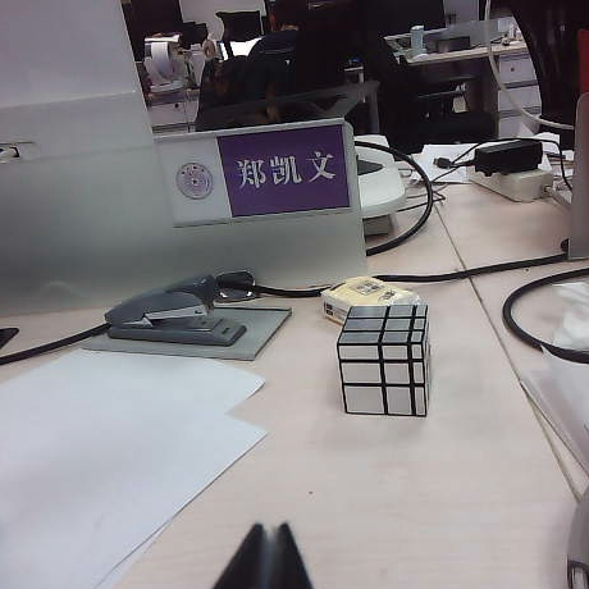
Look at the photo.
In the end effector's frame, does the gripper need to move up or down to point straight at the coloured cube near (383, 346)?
Down.

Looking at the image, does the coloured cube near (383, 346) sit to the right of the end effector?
Yes.

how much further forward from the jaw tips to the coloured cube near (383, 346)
Approx. 9.7 in.

